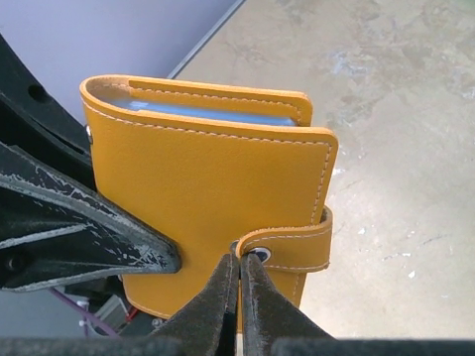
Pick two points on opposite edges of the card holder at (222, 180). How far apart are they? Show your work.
True span ≈ 7.6 cm
Edges: (108, 198), (329, 178)
Span in pixels = √((329 − 108)² + (198 − 178)²) = 222 px
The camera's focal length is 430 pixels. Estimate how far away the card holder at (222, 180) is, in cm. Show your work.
Depth = focal length × true span ÷ span in pixels = 430 × 7.6 ÷ 222 = 14.7 cm
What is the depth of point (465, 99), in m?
0.468
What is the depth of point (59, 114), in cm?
16.4
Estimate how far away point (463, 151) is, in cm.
45.5
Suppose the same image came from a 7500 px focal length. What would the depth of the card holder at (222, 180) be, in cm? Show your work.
Depth = focal length × true span ÷ span in pixels = 7500 × 7.6 ÷ 222 = 256.8 cm
